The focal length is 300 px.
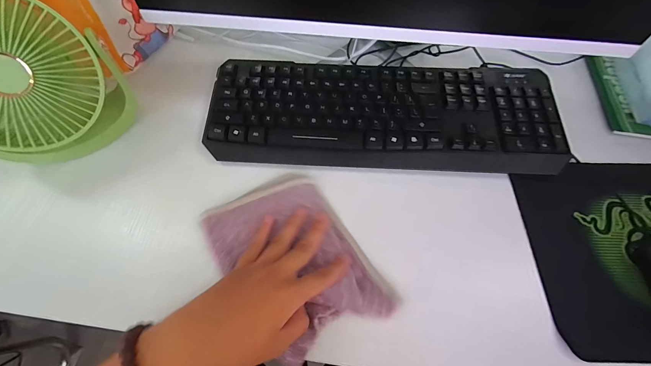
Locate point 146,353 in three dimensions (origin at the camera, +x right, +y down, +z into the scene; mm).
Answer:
(-127, 121, 206)

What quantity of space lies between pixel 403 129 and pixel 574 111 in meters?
0.32

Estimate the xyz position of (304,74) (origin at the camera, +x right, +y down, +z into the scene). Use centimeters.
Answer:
(-2.8, -14.3, 39.0)

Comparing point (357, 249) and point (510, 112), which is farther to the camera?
point (510, 112)

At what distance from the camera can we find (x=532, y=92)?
0.38 m

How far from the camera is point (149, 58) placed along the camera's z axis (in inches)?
16.35

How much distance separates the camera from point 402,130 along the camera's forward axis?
0.36 metres

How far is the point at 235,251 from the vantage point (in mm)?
306

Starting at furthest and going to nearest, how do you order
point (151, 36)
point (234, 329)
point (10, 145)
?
point (151, 36) > point (10, 145) > point (234, 329)

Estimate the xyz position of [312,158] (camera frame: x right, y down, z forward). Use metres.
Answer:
(-0.016, -0.029, 0.351)

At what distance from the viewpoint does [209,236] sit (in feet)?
1.01

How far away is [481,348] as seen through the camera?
0.33 metres

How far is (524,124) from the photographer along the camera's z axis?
36.1cm

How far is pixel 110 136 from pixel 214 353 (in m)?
0.31

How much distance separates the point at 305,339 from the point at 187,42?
1.466ft

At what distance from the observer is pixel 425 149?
0.35m

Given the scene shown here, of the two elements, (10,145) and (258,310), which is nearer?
(258,310)

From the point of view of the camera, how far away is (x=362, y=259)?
309 mm

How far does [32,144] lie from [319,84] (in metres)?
0.32

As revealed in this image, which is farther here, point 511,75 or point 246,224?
point 511,75

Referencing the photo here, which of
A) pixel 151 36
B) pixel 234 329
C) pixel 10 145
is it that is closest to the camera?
pixel 234 329

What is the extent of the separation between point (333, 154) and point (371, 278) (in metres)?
0.14
